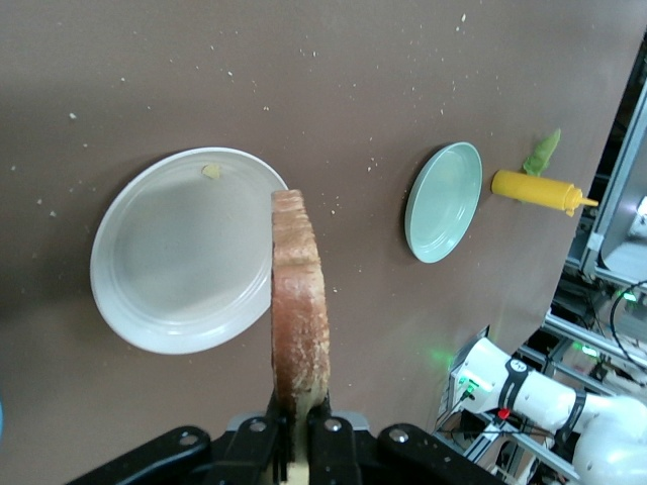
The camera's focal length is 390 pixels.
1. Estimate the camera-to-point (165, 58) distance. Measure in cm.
29.8
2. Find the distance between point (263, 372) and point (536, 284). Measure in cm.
109.8
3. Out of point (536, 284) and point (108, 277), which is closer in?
point (108, 277)
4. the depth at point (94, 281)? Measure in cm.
29.7
